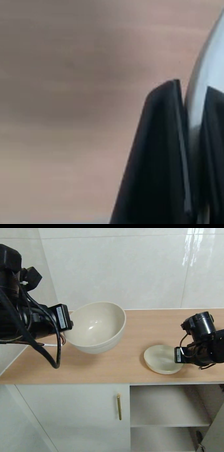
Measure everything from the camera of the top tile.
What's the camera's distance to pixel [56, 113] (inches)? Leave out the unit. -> 11
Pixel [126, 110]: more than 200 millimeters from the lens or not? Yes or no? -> Yes.
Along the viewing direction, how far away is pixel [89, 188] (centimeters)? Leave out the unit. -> 27
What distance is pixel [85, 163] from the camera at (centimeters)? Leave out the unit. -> 28
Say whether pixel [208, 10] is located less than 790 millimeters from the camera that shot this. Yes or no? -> Yes.
